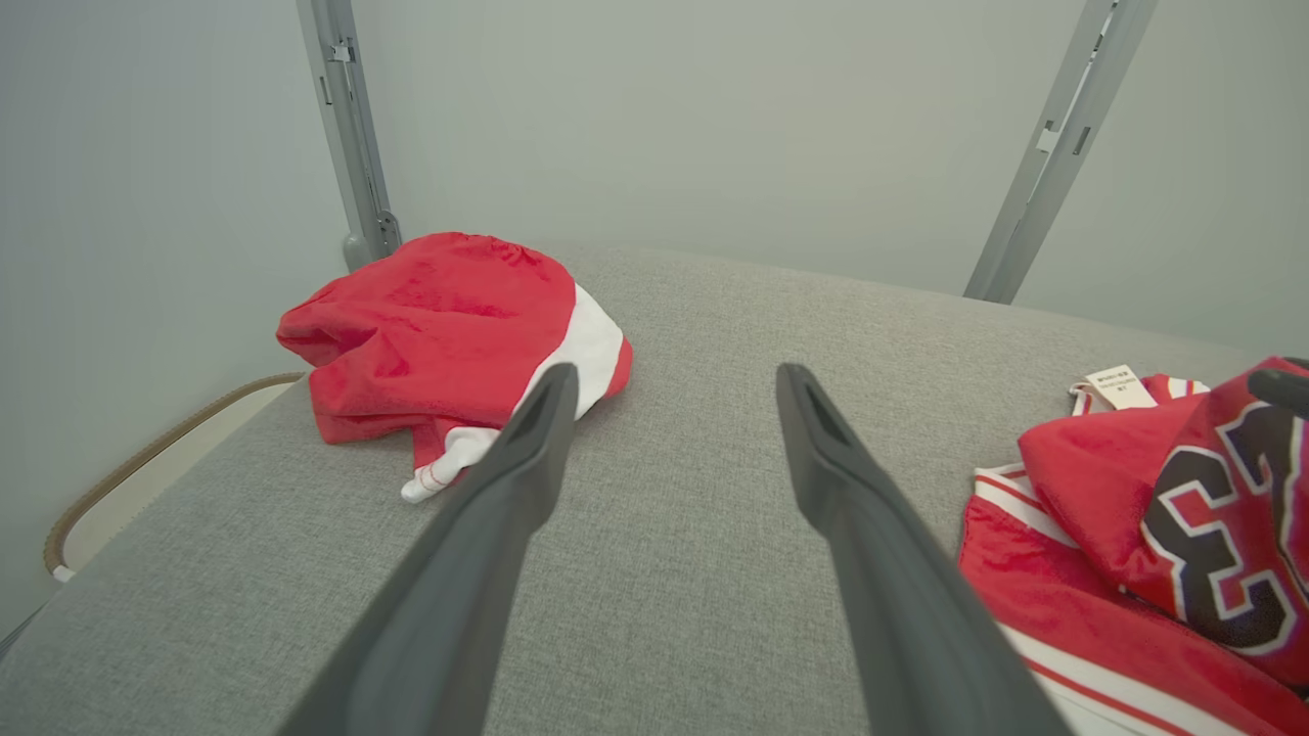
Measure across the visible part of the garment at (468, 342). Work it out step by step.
True size ≈ 17.9 cm
Opposite edges: (317, 422), (578, 285)
Size in pixels = √((578 − 317)² + (422 − 285)²) = 295 px
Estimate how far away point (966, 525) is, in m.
0.224
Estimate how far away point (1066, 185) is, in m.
0.642
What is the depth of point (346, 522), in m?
0.220
